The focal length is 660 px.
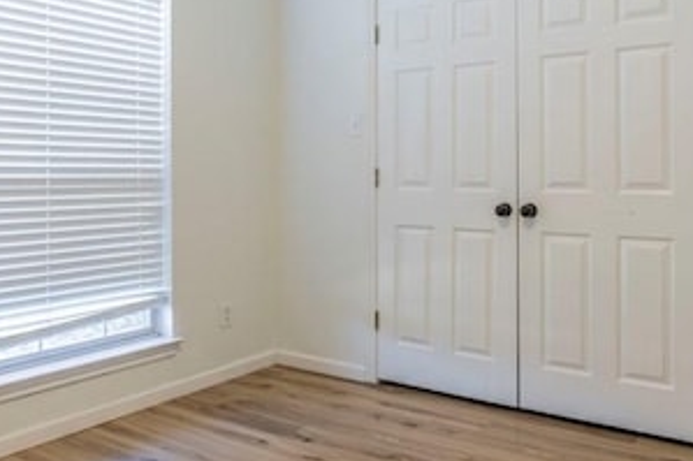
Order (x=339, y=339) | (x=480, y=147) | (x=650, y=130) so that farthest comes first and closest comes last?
(x=339, y=339)
(x=480, y=147)
(x=650, y=130)

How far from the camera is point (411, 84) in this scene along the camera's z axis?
343cm

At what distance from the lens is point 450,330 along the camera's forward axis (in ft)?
11.1

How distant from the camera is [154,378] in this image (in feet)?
11.3

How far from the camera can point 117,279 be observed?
3.32 metres

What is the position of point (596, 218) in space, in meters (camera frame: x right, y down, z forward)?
(1.12, -0.06, 2.88)

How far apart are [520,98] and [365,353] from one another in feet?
5.35

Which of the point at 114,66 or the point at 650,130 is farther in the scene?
the point at 114,66

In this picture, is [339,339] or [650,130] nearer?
[650,130]

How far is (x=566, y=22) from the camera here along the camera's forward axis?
2881 millimetres

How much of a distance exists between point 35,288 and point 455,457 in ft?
6.38

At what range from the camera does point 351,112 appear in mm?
3677

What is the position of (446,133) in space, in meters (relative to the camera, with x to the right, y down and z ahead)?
(0.52, -0.51, 3.33)

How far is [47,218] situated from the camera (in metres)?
3.02

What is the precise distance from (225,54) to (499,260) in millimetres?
1885

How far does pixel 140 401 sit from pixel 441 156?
6.33 ft

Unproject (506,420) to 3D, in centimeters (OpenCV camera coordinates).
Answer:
(75, 87, 309)

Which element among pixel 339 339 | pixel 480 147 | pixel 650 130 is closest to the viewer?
pixel 650 130

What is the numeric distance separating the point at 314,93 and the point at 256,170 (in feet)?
1.86

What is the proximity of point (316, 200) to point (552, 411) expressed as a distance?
1.71 meters

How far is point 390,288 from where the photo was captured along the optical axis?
3.61 meters

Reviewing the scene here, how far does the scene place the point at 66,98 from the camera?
3.04m
